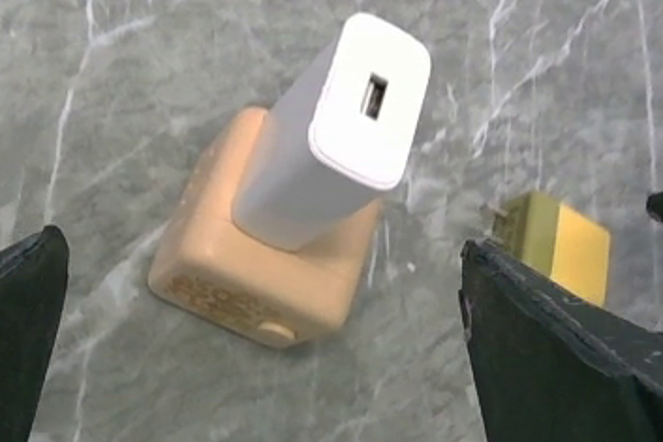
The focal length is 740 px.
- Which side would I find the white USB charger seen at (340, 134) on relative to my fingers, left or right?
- Right
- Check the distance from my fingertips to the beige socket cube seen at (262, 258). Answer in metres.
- 0.070 metres
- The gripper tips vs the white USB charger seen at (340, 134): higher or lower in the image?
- Lower
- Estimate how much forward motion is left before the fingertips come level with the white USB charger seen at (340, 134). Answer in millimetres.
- 34 millimetres
